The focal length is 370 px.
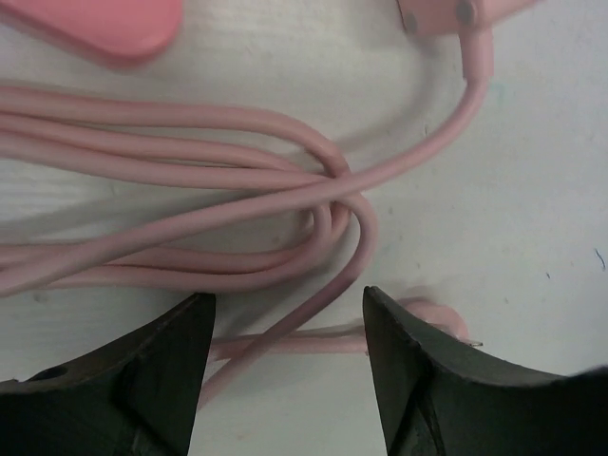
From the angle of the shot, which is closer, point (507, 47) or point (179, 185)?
point (179, 185)

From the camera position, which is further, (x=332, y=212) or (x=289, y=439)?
(x=289, y=439)

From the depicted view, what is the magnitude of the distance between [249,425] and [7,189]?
5.76 inches

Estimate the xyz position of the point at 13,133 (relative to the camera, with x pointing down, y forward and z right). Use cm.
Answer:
(-2.9, 10.9, -8.8)

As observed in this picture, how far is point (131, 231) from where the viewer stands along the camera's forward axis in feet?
0.381

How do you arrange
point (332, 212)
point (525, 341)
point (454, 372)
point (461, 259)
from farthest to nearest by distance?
1. point (525, 341)
2. point (461, 259)
3. point (332, 212)
4. point (454, 372)

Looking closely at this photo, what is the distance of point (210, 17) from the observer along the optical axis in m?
0.116

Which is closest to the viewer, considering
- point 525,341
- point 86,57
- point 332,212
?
point 86,57

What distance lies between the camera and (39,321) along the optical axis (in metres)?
0.132

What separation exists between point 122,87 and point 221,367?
0.116m

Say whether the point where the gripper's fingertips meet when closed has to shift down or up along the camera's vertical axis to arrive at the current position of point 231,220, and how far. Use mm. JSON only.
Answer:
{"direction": "up", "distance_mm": 28}

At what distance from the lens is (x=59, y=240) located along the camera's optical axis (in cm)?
12.5

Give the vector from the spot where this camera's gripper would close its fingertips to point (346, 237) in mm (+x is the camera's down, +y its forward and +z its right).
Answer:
(-21, 15, 24)

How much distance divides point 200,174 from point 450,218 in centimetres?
12.0

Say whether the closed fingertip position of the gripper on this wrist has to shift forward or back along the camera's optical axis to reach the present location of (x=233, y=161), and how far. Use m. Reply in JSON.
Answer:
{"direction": "back", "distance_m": 0.018}

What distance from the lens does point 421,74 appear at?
148 mm

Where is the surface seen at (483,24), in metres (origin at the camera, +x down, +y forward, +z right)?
(-0.063, 0.111, 0.052)

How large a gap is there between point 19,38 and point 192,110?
0.159ft

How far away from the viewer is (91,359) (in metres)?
0.081

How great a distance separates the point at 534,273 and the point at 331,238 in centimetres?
14.3

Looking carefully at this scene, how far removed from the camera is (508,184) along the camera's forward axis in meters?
0.186

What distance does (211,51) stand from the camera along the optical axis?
12.0 cm

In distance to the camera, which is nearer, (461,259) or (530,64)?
(530,64)

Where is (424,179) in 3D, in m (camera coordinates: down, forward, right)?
(-0.023, 0.167, 0.051)

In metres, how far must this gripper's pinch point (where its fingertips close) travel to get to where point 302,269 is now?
0.011

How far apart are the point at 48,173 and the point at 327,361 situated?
5.65 inches

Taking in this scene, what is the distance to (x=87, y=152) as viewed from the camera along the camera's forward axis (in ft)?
0.374
